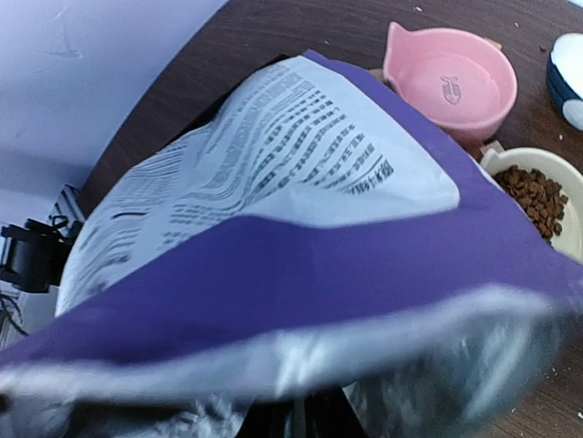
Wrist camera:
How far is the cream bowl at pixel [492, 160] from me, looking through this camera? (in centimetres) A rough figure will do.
About 19cm from the camera.
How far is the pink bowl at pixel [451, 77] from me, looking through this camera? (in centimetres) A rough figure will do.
About 26cm from the camera.
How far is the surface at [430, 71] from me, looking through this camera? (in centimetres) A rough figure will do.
About 27cm from the camera.
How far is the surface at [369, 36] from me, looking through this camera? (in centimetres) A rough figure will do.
About 35cm from the camera.
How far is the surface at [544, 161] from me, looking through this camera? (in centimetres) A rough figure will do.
About 19cm from the camera.
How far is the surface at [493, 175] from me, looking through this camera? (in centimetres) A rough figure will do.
About 22cm from the camera.
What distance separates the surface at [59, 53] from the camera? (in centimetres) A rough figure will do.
Estimated at 36cm.
